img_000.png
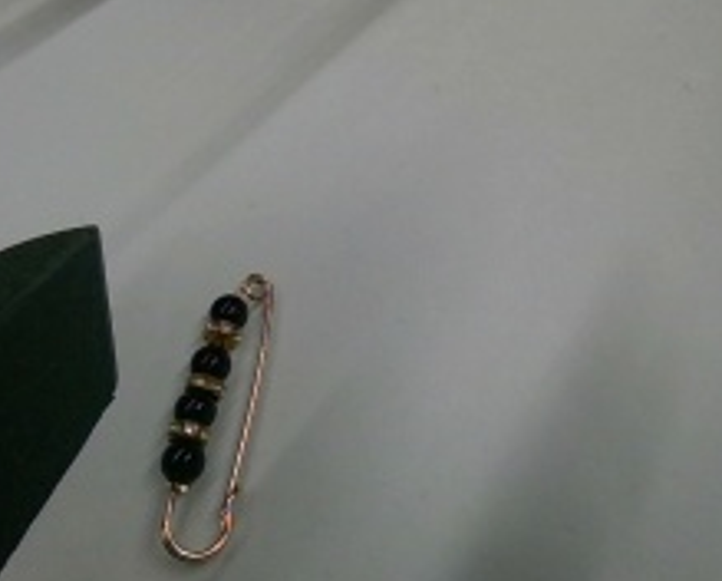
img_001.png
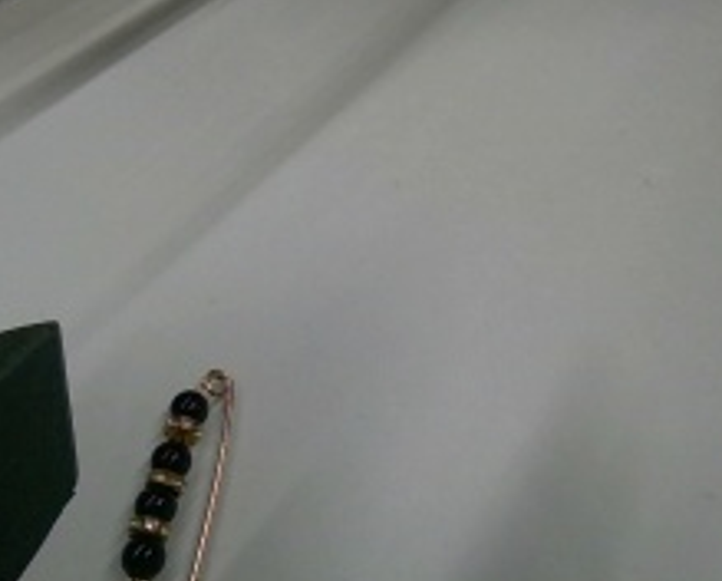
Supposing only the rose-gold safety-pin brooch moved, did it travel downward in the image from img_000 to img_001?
Yes.

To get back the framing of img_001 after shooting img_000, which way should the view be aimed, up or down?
Up.

